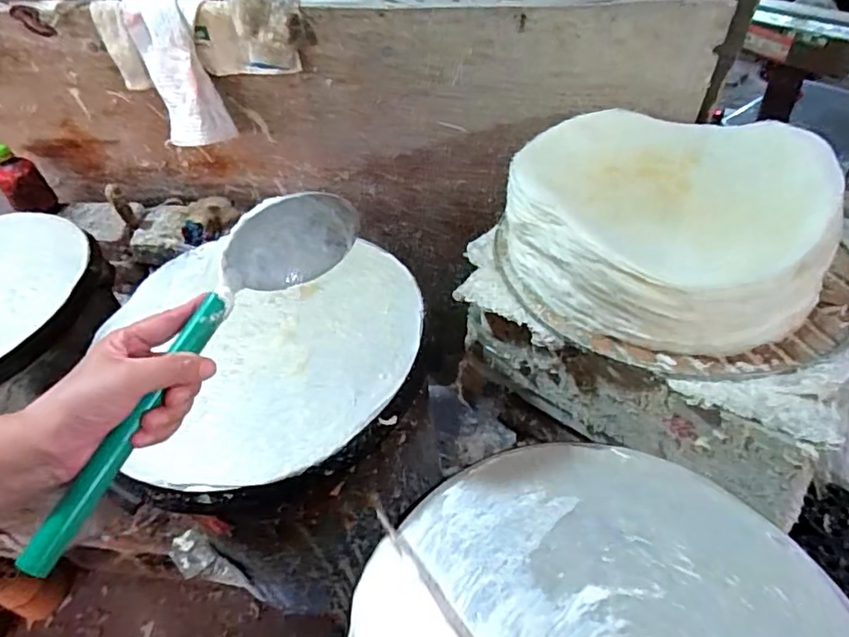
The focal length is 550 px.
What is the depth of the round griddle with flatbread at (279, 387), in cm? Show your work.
Endpoints: (95, 337), (421, 337)
Actual size ≈ 40.5 cm
Size in the image = 421 − 95 = 326 px
Depth = focal length × actual size ÷ size in the image = 550 × 40.5 ÷ 326 = 68.3 cm
